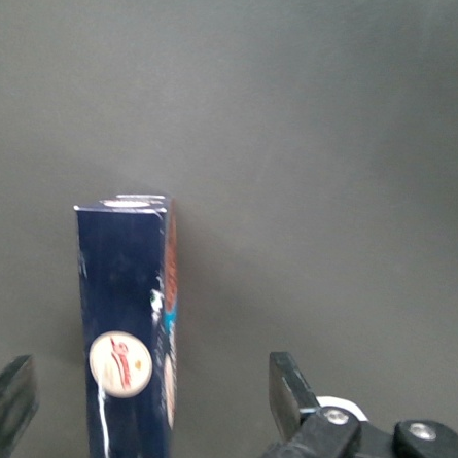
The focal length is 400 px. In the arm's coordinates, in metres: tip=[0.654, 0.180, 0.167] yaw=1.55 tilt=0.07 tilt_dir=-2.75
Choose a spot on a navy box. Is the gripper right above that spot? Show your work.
Navy box: pixel (127, 231)
Spot straight below the gripper: (156, 321)
Offset right in the image ≈ -0.014 m
Offset up in the image ≈ 0.046 m
Image right, in the arm's axes = (cos(yaw), sin(yaw)) = (cos(1.55), sin(1.55)) = (0.021, 1.000)
Image up, in the arm's axes = (-sin(yaw), cos(yaw)) = (-1.000, 0.021)
Move = offset right × image right + offset up × image up = -0.014 × (0.021, 1.000) + 0.046 × (-1.000, 0.021) = (-0.046, -0.013) m
Goal = tip + move = (0.654, 0.180) + (-0.046, -0.013) = (0.608, 0.167) m
Length of the move = √((-0.046)² + (-0.013)²) = 0.048 m
Lined up (within 0.02 m)? 0.048 ≥ 0.02, so no
